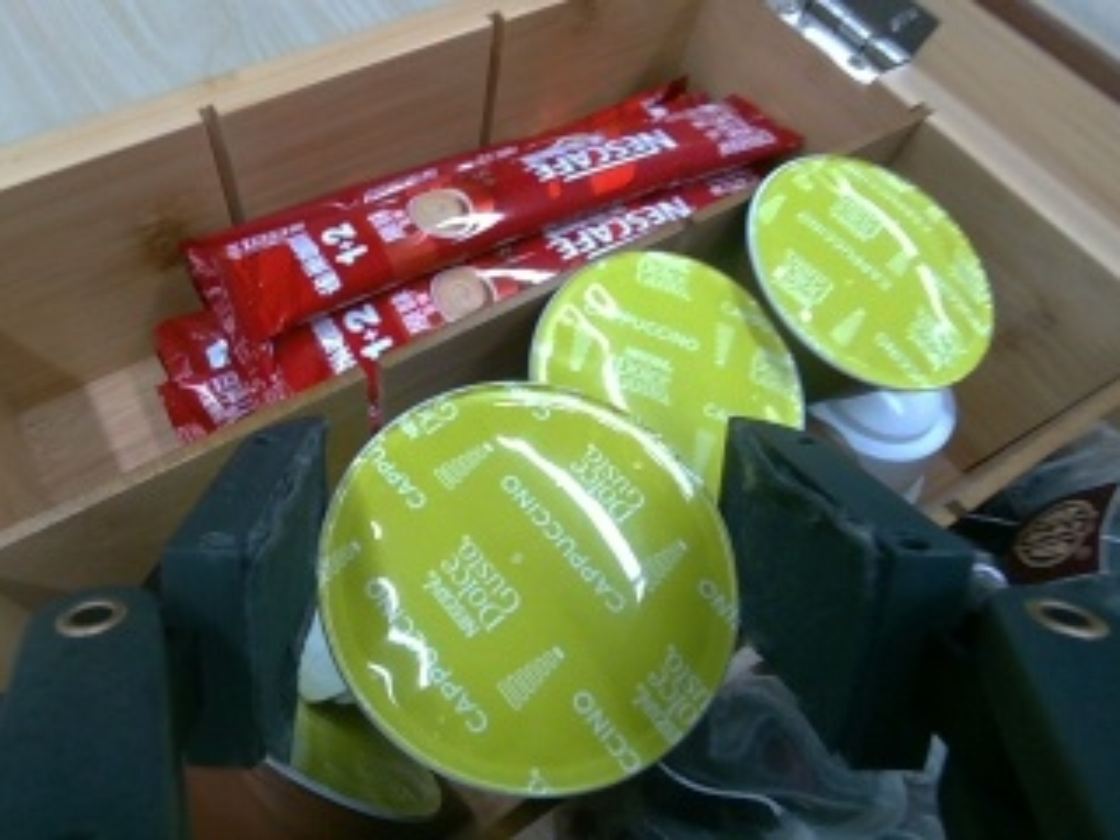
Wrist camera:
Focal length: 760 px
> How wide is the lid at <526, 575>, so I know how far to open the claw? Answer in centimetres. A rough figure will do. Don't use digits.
five centimetres
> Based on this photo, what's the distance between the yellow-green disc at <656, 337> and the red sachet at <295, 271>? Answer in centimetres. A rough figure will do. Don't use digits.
seven centimetres
